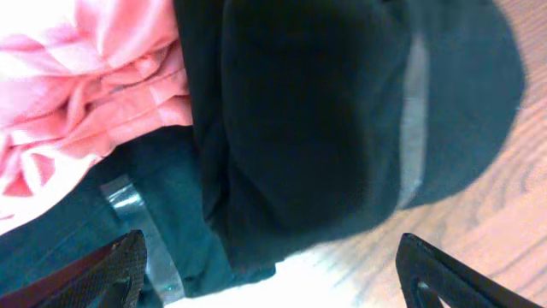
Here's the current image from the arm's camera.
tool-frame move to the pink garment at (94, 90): 6.6 cm left, then 5.0 cm up, then 3.1 cm forward
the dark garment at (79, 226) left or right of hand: Left
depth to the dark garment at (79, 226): 12.0 cm
